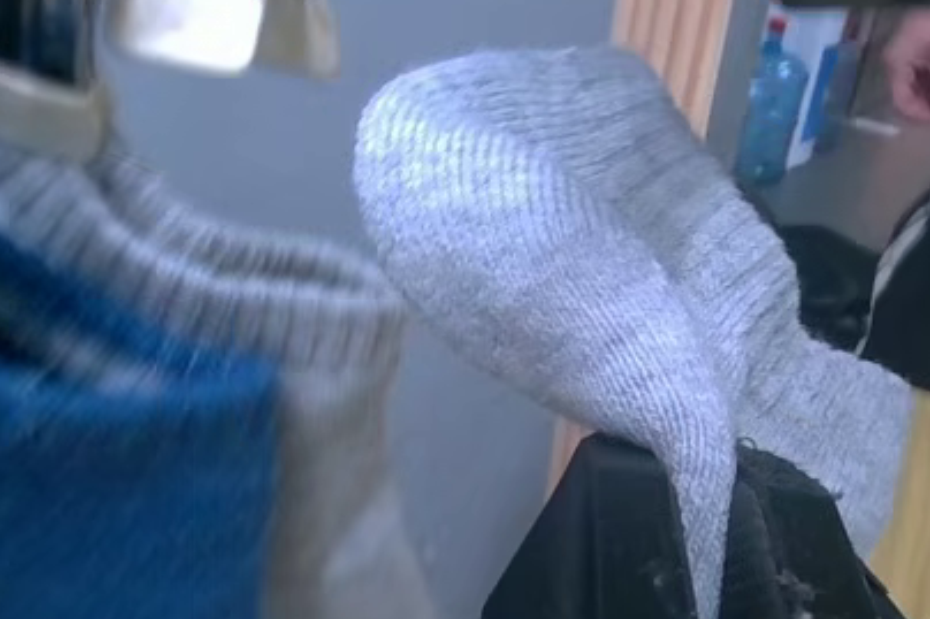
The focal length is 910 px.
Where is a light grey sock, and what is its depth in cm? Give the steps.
Location: (590, 111)
Edge pixels: (515, 53), (897, 474)
Size in the image = sqrt((897 - 515)^2 + (474 - 53)^2) = 568 px
True size ≈ 7.8 cm
Distance = focal length * true size / size in the image = 910 * 7.8 / 568 = 12.5 cm
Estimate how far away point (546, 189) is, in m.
0.10
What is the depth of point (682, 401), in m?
0.08
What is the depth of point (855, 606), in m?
0.07
